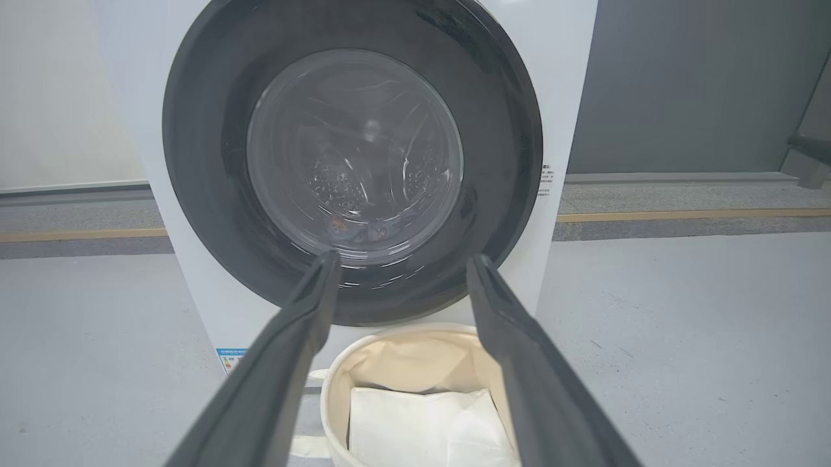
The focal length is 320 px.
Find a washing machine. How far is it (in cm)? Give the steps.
Location: (350, 125)
Edge pixels: (151, 185), (561, 185)
Size in pixels = 561 - 151 = 410 px
Physical size ≈ 63.0 cm
Depth = focal length × physical size / size in pixels = 320 × 63.0 / 410 = 49.2 cm
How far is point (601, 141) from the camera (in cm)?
156.4
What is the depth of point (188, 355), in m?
0.831
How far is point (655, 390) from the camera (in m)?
0.723
